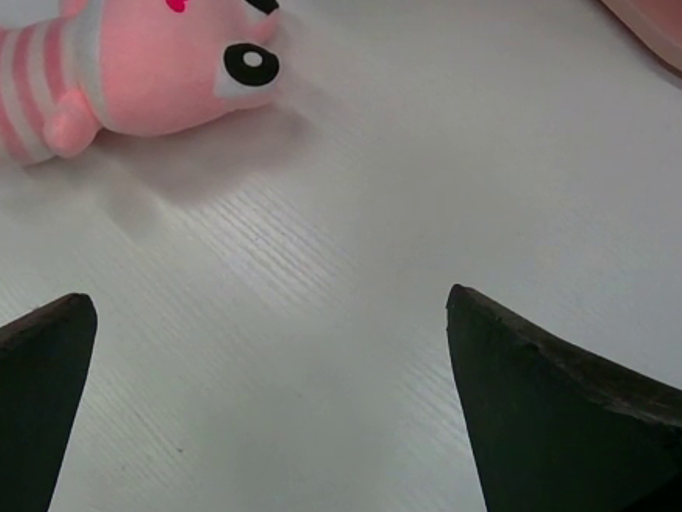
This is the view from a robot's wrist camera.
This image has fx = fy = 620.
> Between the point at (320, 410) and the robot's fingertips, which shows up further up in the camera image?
In the camera image, the robot's fingertips appear further up.
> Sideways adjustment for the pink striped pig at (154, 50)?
About 6.0 cm left.
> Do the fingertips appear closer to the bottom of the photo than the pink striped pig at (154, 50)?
Yes.
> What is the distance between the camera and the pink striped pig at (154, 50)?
The pink striped pig at (154, 50) sits about 29.7 cm away.
